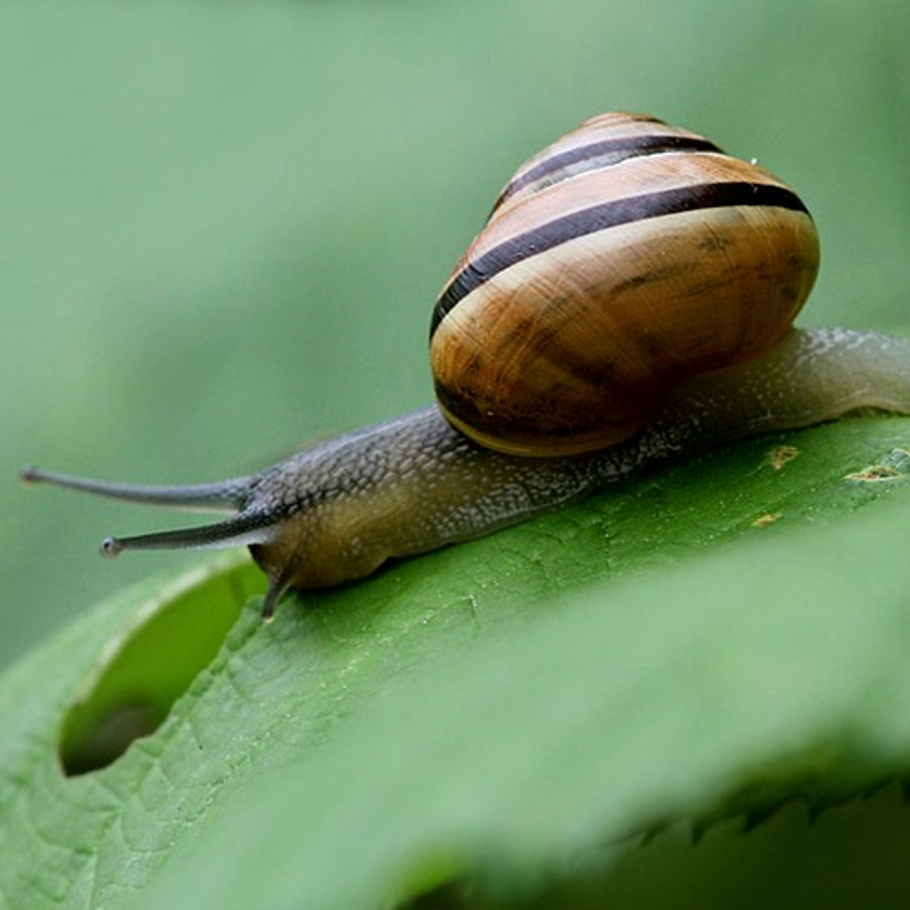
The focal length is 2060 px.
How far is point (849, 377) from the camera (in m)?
0.112
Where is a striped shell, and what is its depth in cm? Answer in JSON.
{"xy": [616, 284], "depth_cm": 10.5}
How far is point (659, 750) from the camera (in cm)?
6.4
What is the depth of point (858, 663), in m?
0.066
